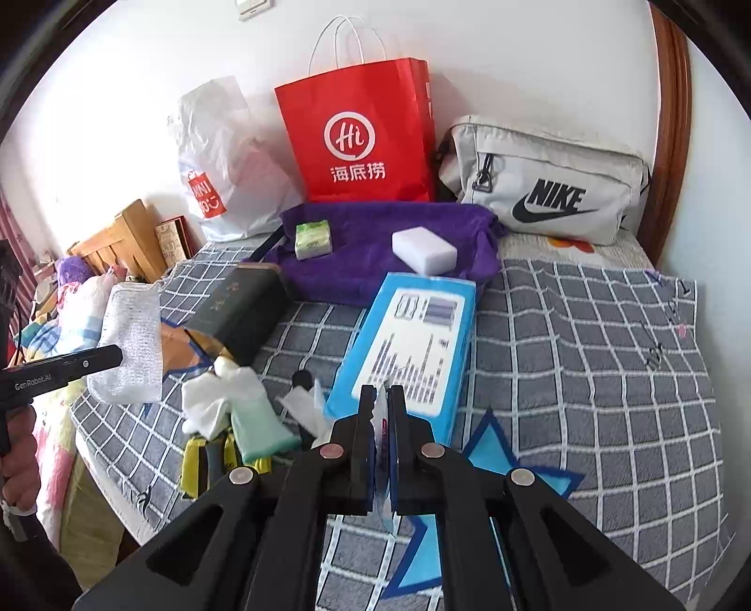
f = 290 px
Looking at this photo, what's the depth of the green tissue packet?
407mm
I'm wondering how far the white sponge block @ (425, 252) is from the mint-green tube @ (261, 423).
257mm
Need the closer of the mint-green tube and the white sponge block to the camera.
the mint-green tube
Planning a pinch grasp: is the green tissue packet narrower than the 120mm finger gap? Answer yes or no.
yes
